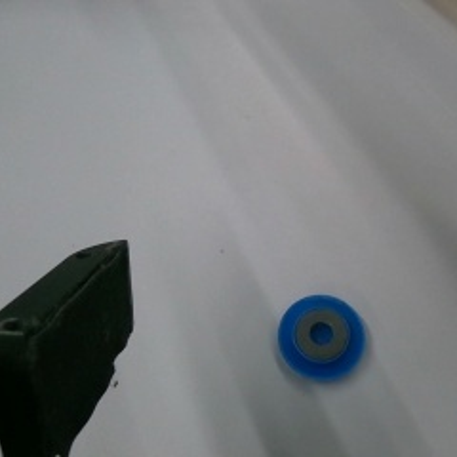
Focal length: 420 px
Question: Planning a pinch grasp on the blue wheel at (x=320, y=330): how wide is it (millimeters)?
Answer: Approximately 30 mm.

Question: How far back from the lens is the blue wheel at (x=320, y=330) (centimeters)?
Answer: Approximately 14.6 cm.

